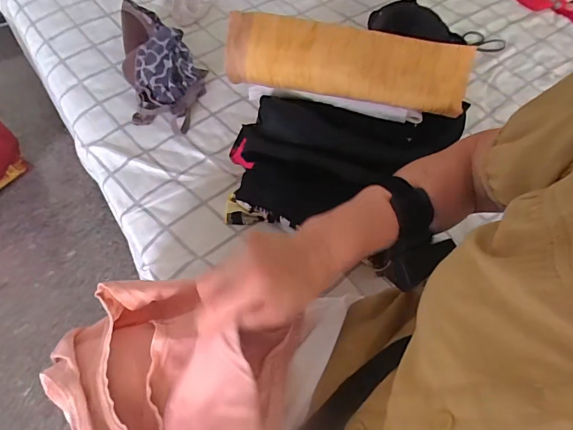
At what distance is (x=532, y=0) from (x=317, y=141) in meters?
0.770

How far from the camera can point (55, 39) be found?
0.780 metres

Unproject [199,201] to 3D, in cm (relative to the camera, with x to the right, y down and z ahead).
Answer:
(-12.7, -2.0, 58.8)

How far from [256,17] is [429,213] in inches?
12.88

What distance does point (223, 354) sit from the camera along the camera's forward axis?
315mm

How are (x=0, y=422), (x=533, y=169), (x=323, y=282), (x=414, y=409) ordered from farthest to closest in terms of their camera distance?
(x=0, y=422), (x=323, y=282), (x=533, y=169), (x=414, y=409)

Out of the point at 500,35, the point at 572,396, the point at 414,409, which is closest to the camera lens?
the point at 572,396

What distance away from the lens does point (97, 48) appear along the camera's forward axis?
30.14 inches

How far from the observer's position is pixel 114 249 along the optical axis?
0.981m

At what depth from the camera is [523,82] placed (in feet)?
2.600

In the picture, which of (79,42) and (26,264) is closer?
(79,42)

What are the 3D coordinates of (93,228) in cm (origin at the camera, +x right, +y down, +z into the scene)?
(-48.6, 3.6, 101.0)

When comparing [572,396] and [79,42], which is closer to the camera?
[572,396]

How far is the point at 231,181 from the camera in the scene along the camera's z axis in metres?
0.606

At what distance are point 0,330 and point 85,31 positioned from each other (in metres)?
0.647

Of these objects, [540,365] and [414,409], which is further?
[414,409]

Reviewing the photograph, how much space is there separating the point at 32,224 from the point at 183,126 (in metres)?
0.611

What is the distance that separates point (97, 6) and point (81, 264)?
0.564m

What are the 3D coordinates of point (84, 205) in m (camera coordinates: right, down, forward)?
(-0.526, -0.023, 1.050)

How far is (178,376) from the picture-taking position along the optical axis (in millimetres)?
357

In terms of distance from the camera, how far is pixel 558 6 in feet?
3.032

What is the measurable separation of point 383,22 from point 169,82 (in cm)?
41.9

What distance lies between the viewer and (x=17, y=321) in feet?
2.841
